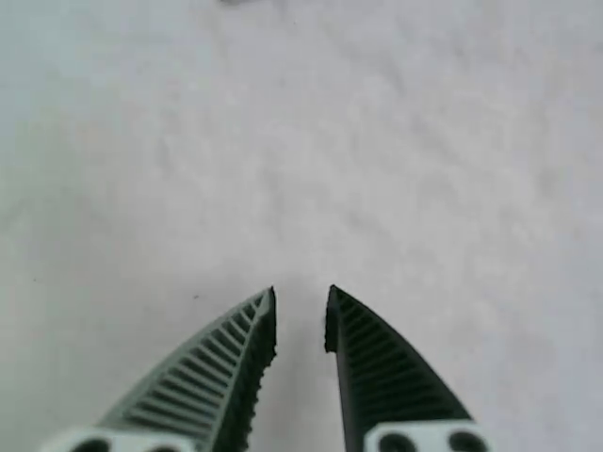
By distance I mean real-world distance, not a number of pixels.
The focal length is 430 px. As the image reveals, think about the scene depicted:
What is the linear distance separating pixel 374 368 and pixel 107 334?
0.090m

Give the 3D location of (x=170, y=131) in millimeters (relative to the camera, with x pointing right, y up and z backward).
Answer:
(-40, 30, -140)

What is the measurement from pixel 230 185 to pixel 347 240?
0.041m

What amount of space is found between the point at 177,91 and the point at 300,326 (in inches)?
3.35

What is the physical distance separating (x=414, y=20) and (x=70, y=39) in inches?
4.54

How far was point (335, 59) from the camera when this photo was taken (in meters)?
0.133

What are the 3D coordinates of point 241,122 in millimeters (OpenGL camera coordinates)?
(-16, 32, -137)

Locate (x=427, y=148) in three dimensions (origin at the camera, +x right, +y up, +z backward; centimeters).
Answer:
(4.0, 2.2, -12.9)

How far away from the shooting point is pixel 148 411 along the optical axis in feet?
0.279

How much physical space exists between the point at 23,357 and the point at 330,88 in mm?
133

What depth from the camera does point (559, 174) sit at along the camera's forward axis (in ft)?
0.408

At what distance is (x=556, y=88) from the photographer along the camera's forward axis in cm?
12.6

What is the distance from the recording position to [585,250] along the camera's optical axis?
4.84 inches

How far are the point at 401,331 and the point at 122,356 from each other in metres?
0.088

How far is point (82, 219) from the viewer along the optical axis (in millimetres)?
142

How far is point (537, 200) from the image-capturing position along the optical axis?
0.409 ft

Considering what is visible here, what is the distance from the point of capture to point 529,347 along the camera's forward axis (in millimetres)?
122

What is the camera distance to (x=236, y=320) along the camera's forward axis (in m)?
0.113
